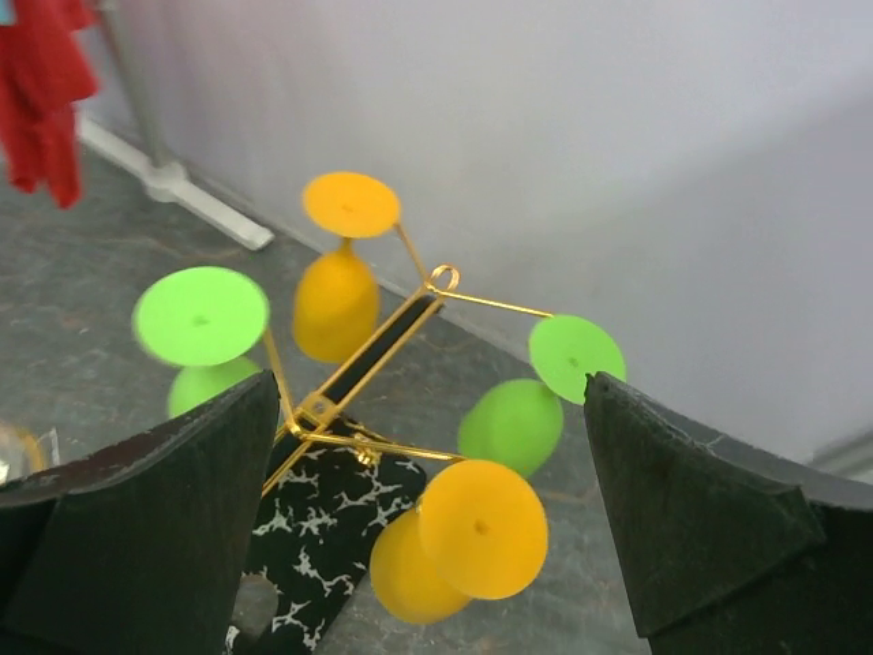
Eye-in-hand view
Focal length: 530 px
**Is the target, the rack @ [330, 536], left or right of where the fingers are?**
left

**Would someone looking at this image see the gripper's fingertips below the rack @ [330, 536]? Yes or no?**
no

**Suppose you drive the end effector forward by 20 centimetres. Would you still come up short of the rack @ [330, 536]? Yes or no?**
no

